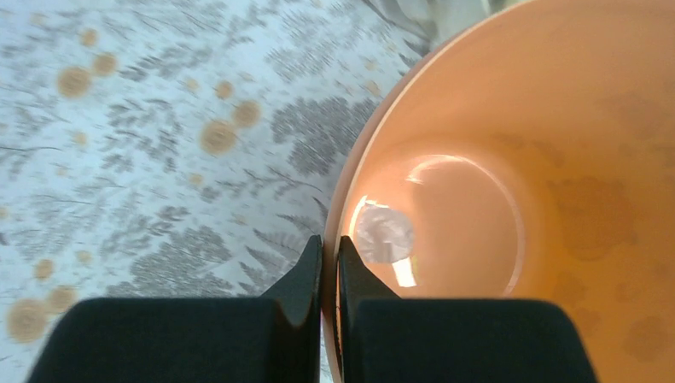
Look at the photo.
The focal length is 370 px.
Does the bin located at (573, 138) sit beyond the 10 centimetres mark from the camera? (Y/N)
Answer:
Y
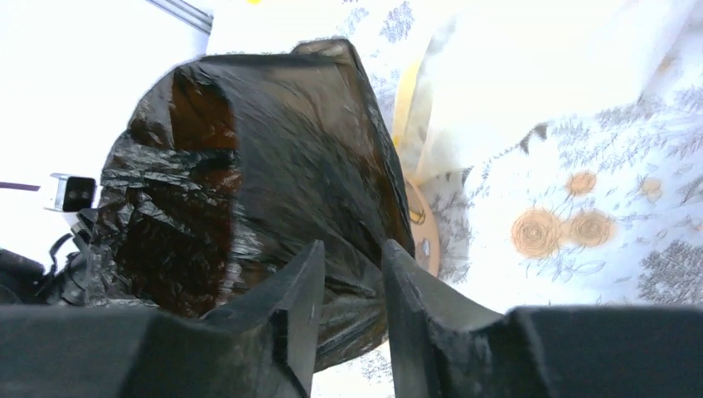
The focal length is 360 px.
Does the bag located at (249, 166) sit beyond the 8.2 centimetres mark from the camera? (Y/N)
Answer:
Y
